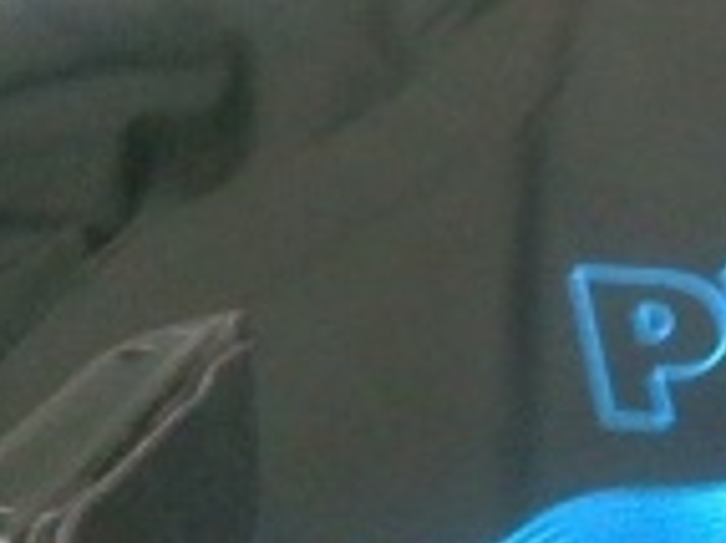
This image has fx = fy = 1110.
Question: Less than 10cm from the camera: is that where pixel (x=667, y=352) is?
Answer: No

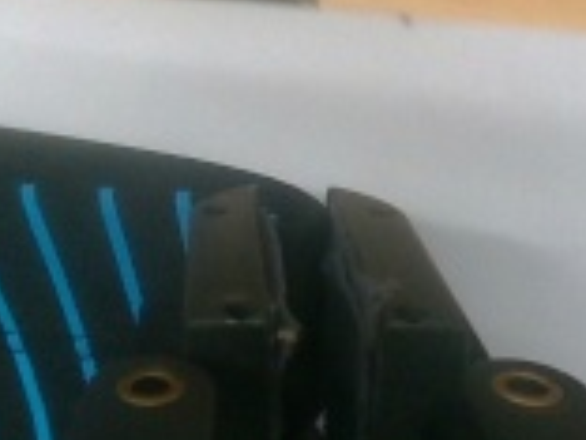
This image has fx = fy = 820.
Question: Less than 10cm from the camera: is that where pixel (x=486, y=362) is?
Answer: Yes

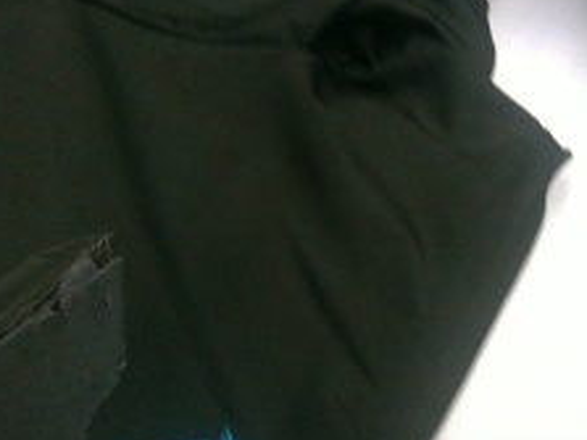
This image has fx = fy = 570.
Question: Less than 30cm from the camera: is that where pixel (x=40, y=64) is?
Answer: Yes

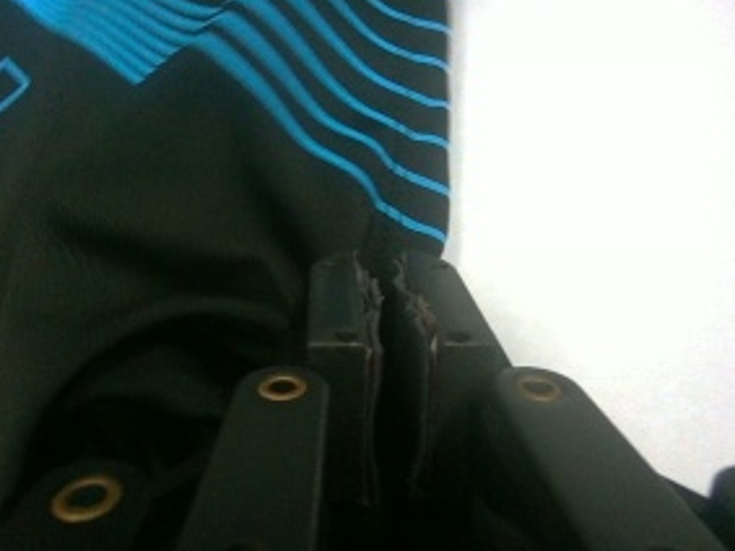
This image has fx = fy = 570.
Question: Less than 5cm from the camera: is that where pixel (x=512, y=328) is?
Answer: No

